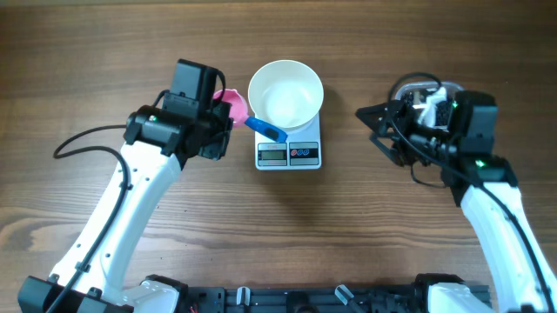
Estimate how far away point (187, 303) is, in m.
0.716
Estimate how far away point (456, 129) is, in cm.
60.5
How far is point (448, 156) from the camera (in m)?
0.595
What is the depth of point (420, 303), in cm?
70.9
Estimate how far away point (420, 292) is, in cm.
69.7
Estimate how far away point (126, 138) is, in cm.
48.4
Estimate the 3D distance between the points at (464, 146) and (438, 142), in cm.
5.4
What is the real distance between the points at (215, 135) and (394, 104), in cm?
30.1
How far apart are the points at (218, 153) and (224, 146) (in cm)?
1.6
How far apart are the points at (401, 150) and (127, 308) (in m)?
0.478
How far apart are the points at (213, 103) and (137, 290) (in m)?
0.314
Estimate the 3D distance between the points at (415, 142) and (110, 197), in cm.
47.3
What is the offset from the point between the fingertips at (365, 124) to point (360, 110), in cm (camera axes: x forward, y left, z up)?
-3.8, 1.8, 2.2
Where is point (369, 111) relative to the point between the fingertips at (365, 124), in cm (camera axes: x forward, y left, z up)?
-5.0, 0.5, 1.9
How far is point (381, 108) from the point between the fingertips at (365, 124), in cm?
7.2
